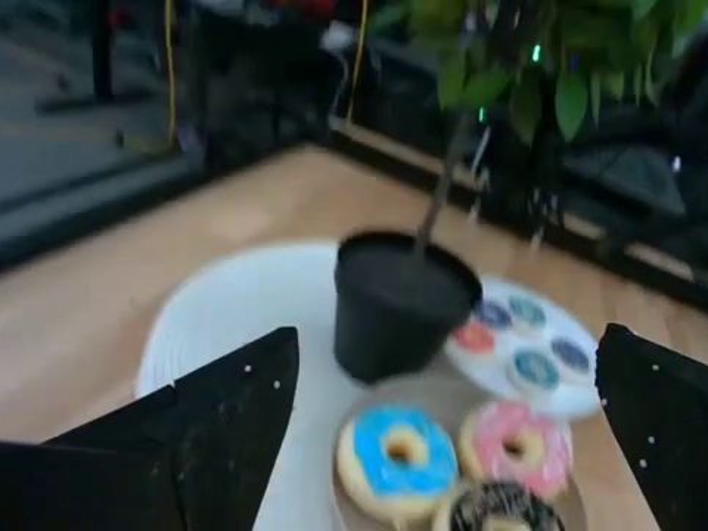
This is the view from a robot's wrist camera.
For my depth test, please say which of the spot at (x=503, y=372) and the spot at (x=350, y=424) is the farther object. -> It's the spot at (x=503, y=372).
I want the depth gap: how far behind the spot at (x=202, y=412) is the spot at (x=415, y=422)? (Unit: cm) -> That's about 26.7 centimeters.
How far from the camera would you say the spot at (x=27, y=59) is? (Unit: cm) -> I'd say 282.3 centimeters.
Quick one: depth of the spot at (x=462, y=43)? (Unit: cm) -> It's about 26.3 centimeters away.
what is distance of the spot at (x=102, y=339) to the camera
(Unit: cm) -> 37.9 centimeters, roughly.
